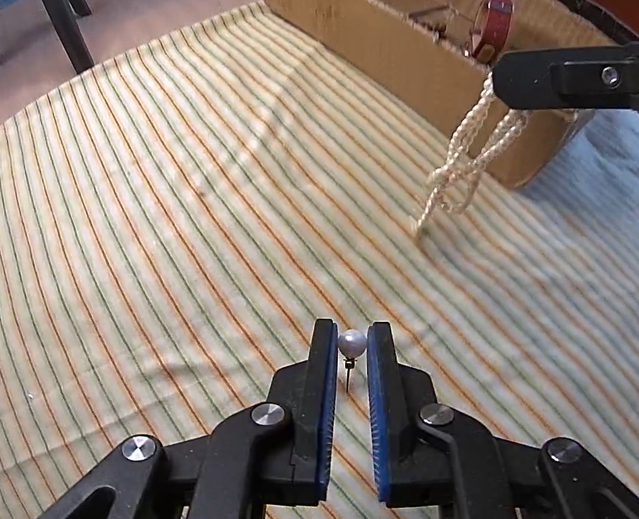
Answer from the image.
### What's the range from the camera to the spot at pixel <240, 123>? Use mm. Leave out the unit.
228

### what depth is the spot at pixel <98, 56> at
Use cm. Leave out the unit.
26.8

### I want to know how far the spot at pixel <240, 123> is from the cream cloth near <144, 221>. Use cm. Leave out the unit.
8.1

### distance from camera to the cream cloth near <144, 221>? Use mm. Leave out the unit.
192

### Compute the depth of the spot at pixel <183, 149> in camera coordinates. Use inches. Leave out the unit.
8.5

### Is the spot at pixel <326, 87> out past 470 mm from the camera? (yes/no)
no

